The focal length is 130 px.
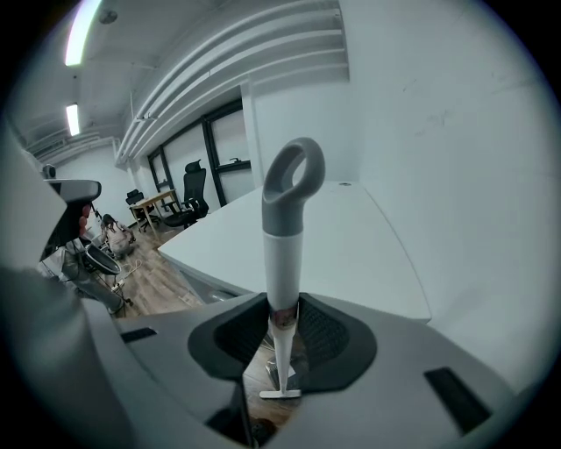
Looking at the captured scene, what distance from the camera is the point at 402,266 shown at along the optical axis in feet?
0.58

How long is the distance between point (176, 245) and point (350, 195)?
0.65 meters

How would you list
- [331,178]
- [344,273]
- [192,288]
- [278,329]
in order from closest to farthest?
[278,329] < [344,273] < [192,288] < [331,178]

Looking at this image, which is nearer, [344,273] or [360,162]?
[344,273]

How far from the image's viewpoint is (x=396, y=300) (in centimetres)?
13.3

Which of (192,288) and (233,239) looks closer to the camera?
(233,239)

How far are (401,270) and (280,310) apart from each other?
0.21m

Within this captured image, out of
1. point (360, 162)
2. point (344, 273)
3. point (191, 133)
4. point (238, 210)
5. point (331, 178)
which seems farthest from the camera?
point (191, 133)

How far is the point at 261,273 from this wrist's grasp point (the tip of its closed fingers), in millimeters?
114

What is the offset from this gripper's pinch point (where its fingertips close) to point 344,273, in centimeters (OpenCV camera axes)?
(10.4, 1.8, 8.6)

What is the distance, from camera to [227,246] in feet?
0.95

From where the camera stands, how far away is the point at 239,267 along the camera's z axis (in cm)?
22.9

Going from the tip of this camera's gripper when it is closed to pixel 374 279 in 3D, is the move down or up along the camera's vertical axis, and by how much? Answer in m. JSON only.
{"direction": "down", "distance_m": 0.025}

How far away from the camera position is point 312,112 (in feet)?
3.16

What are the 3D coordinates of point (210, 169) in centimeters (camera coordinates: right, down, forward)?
(-119.0, -96.6, 194.8)

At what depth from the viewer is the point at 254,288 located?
18.8 cm

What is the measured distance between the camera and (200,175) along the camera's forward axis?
169.5 cm

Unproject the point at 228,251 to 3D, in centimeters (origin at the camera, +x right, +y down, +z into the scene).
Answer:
(-11.8, 5.1, 27.5)

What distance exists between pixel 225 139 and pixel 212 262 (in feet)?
6.89

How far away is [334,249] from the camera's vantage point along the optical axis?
244mm

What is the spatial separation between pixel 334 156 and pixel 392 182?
3.291 ft

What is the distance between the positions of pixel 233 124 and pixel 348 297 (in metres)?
2.18

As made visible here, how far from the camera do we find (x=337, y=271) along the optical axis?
19.9 centimetres

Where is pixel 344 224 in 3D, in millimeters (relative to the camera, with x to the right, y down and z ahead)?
(158, -7, 318)

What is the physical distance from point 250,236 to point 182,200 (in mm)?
3381

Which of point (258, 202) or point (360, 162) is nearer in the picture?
point (258, 202)

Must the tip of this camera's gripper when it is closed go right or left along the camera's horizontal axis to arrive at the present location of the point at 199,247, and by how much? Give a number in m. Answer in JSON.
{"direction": "left", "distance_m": 0.197}
